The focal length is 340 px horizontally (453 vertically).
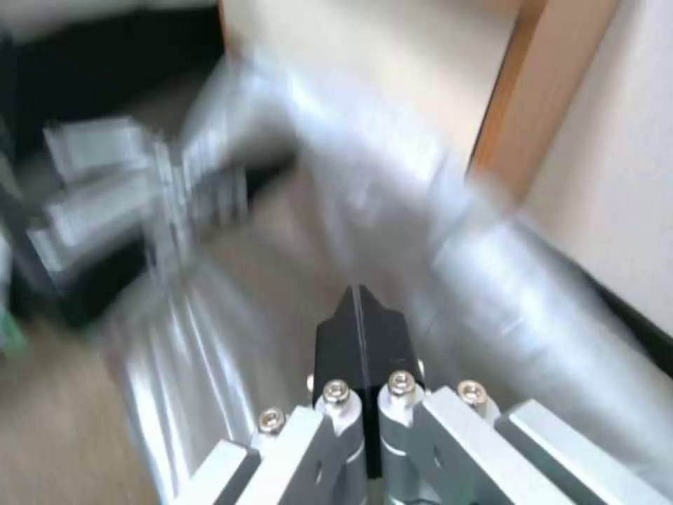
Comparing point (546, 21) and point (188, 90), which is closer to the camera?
point (546, 21)

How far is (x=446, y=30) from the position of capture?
24.3 cm

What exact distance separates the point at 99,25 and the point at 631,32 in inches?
25.48

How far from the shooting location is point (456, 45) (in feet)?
0.797

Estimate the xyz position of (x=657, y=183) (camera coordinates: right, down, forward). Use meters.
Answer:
(0.436, -0.072, 0.462)

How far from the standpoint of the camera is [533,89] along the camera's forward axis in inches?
10.65

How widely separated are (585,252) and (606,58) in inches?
9.46

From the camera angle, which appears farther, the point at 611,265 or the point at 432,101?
the point at 611,265

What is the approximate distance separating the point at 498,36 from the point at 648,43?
0.343 meters

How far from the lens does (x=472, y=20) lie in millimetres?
226

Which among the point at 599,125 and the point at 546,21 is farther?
the point at 599,125

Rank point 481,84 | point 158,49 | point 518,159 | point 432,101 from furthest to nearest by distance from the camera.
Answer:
1. point 158,49
2. point 518,159
3. point 432,101
4. point 481,84

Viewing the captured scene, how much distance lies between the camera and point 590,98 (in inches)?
18.69

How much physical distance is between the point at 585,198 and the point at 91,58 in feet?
2.349

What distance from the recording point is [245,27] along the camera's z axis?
0.427 m

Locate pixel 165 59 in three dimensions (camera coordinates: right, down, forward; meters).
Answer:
(-0.244, -0.206, 0.480)

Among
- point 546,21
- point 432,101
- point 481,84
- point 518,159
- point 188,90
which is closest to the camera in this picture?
point 546,21

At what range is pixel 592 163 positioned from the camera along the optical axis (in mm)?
510

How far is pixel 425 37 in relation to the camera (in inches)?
10.15

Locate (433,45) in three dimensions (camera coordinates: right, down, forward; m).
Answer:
(0.072, -0.117, 0.256)

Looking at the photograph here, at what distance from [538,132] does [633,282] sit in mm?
339

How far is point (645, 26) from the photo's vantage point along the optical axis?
40.7 cm

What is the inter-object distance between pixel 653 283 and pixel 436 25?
1.705 ft
